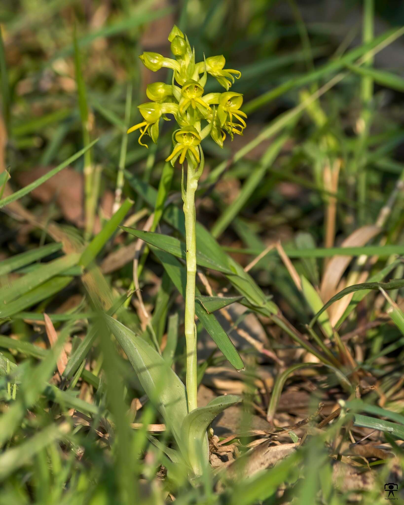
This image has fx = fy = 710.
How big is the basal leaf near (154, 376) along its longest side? 0.051 m
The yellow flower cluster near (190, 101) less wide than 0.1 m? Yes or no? yes
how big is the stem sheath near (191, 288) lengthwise 0.085 m
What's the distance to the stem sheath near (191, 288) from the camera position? 0.249 m
